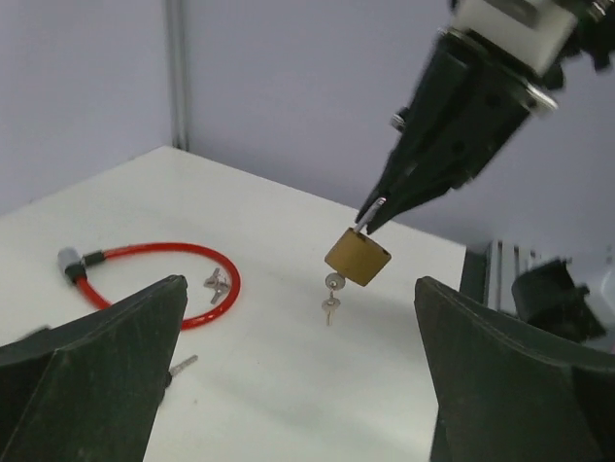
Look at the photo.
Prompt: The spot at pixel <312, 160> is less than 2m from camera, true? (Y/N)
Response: Y

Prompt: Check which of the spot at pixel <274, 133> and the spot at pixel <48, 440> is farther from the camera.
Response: The spot at pixel <274, 133> sits farther back.

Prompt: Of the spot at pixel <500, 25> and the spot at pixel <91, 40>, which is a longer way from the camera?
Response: The spot at pixel <91, 40> sits farther back.

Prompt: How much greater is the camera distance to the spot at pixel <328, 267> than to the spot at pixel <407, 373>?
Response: 0.143m behind.

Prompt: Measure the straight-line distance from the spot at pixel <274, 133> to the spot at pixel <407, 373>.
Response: 0.563m or so.

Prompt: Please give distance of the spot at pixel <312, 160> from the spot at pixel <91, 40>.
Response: Roughly 0.449m in a straight line.

